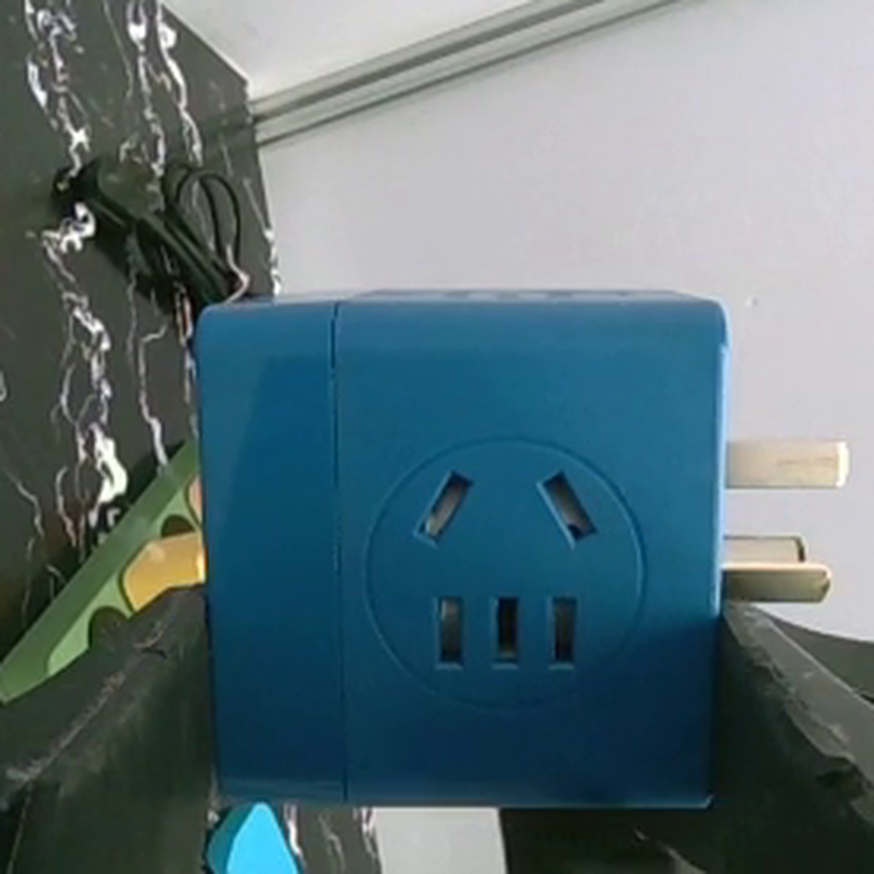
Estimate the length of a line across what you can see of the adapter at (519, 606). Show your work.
Actual size ≈ 5.7 cm
Endpoints: (519, 295), (519, 803)
Size in the image = 803 − 295 = 508 px
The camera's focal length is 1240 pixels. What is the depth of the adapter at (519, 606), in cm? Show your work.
Distance from the camera = focal length × actual size ÷ size in the image = 1240 × 5.7 ÷ 508 = 13.9 cm
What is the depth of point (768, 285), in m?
0.881
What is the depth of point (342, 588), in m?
0.134
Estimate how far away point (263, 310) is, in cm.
13.1
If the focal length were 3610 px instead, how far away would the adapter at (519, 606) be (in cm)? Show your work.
Distance from the camera = focal length × actual size ÷ size in the image = 3610 × 5.7 ÷ 508 = 40.5 cm
